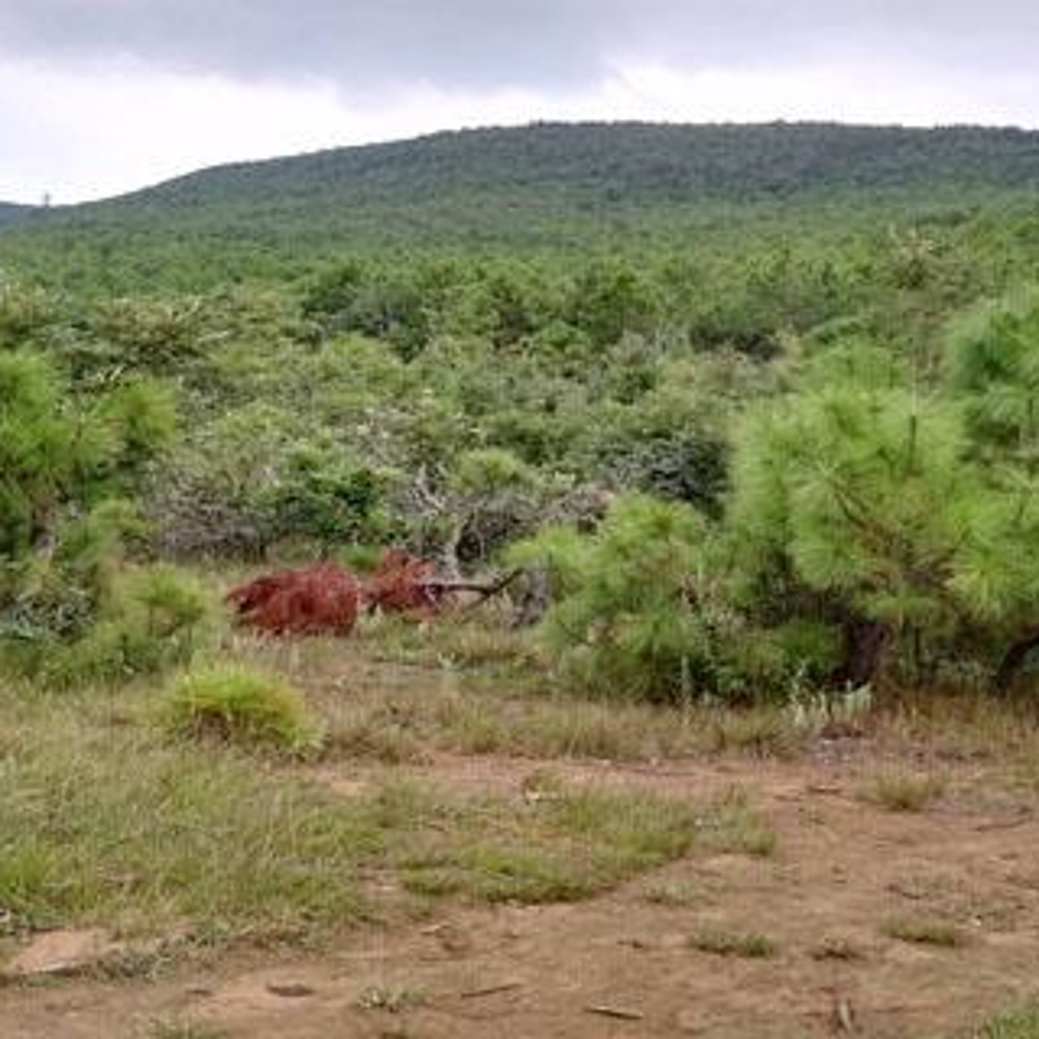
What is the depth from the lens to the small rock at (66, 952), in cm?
434.4
